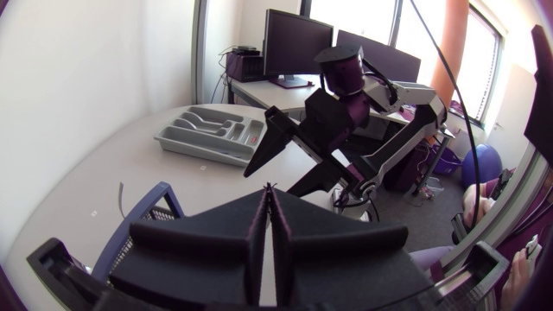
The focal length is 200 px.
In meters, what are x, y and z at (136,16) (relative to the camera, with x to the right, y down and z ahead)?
(-0.596, -0.560, 0.598)

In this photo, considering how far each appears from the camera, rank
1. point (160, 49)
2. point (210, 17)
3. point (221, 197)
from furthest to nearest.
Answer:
point (210, 17), point (160, 49), point (221, 197)

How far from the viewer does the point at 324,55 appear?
22.9 centimetres

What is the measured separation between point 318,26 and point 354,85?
1.369m

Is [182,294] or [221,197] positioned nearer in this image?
[182,294]

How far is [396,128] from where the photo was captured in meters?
1.691

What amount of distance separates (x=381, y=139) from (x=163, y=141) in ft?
8.098

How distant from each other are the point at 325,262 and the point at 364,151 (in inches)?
89.54

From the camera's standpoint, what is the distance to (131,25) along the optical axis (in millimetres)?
598

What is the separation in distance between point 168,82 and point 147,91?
0.186 meters

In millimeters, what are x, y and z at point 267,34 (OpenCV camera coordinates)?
(-6, -666, 1093)

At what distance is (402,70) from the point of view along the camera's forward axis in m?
1.434

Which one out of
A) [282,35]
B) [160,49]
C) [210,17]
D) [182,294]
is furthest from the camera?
[210,17]

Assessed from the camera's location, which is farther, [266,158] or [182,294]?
[266,158]

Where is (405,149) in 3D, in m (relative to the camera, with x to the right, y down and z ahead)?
(0.325, 0.019, 0.381)

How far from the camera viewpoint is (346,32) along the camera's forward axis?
4.565 feet

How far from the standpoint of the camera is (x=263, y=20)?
5.974 ft

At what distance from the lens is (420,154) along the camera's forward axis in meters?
1.286

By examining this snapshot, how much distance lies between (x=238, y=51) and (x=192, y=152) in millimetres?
1014

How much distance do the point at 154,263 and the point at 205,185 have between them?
521 millimetres

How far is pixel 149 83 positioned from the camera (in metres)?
0.860

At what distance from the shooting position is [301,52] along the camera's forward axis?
1.318 metres

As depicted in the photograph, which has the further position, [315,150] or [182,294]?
[315,150]
